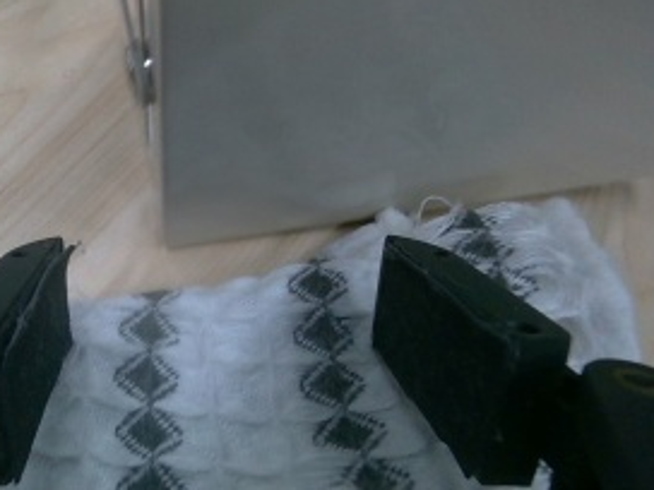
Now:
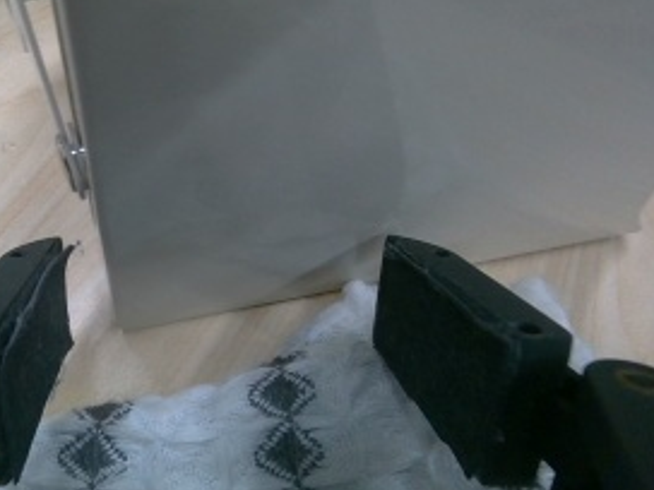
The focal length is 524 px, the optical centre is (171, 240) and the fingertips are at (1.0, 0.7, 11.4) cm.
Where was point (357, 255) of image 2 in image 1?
[388, 191]
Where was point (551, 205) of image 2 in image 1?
[570, 150]
